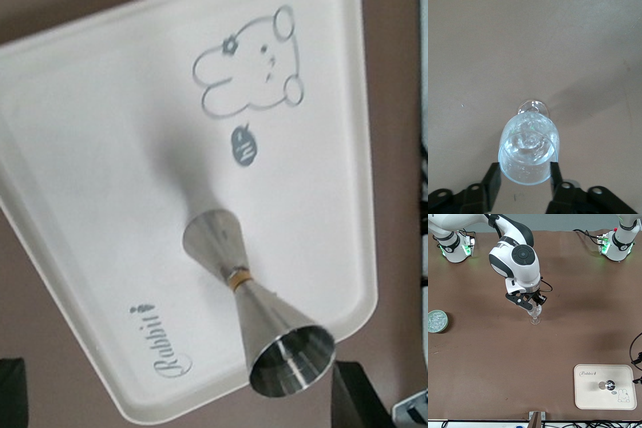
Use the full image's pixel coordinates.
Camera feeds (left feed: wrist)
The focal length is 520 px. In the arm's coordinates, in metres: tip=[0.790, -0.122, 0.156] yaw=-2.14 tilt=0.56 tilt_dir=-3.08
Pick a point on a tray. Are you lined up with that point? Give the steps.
Tray: at (75, 136)
Spot straight below the gripper: (95, 173)
Error right in the picture ≈ -0.008 m
Error up in the picture ≈ 0.023 m
Picture right, in the arm's axes = (cos(yaw), sin(yaw)) = (cos(-2.14), sin(-2.14)) = (-0.539, -0.842)
Picture up, in the arm's axes = (-sin(yaw), cos(yaw)) = (0.842, -0.539)
Move = error right × picture right + error up × picture up = -0.008 × (-0.539, -0.842) + 0.023 × (0.842, -0.539) = (0.024, -0.006) m
Target = tip + move = (0.790, -0.122) + (0.024, -0.006) = (0.814, -0.128) m
Distance to move = √(0.024² + (-0.006)²) = 0.025 m
Lined up (within 0.02 m)? 0.025 ≥ 0.02, so no
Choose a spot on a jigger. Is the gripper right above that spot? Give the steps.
Jigger: at (254, 311)
Spot straight below the gripper: (95, 173)
Error right in the picture ≈ 0.059 m
Error up in the picture ≈ -0.046 m
Picture right, in the arm's axes = (cos(yaw), sin(yaw)) = (cos(-2.14), sin(-2.14)) = (-0.539, -0.842)
Picture up, in the arm's axes = (-sin(yaw), cos(yaw)) = (0.842, -0.539)
Move = error right × picture right + error up × picture up = 0.059 × (-0.539, -0.842) + (-0.046) × (0.842, -0.539) = (-0.071, -0.025) m
Target = tip + move = (0.790, -0.122) + (-0.071, -0.025) = (0.719, -0.147) m
Distance to move = √((-0.071)² + (-0.025)²) = 0.075 m
Lined up (within 0.02 m)? 0.075 ≥ 0.02, so no
